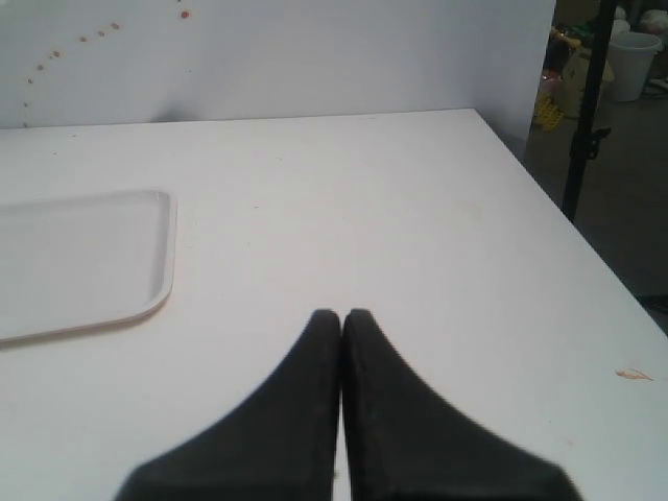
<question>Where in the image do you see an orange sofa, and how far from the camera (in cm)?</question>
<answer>Orange sofa not visible</answer>
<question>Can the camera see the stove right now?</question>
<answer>No</answer>
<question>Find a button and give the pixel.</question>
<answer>Button not found</answer>
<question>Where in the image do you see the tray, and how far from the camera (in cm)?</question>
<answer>85,262, 44.4 centimeters</answer>
